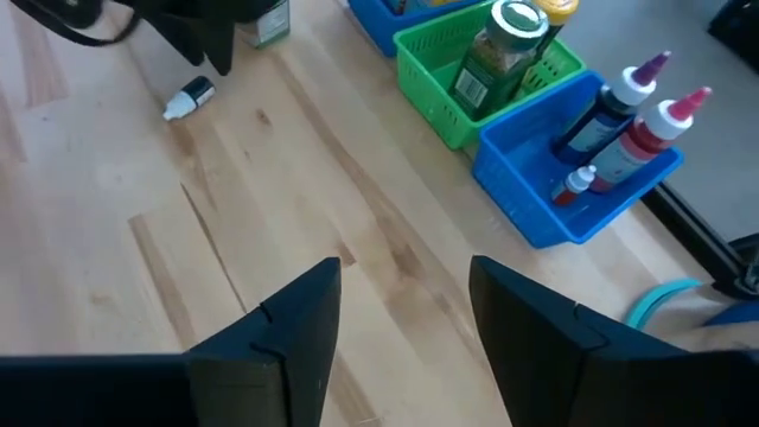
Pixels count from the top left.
Is the gap between the gripper fingertips and the small white bottle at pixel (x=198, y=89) larger than 200 millimeters, measured in a straight line?
Answer: yes
Please say whether the small white bottle appears left or right of the blue bin at pixel (x=517, y=190) in the photo.
Answer: left
Getting the small white bottle to the white cap at pixel (x=581, y=177) means moving it which way on screen, right or left?
Answer: right
Picture-wise, does getting the white cap at pixel (x=581, y=177) to the small white bottle require moving it down or up?
Answer: up
To put the small white bottle at the blue bin at pixel (x=517, y=190), which way in the frame must it move? Answer with up or down.
Answer: down
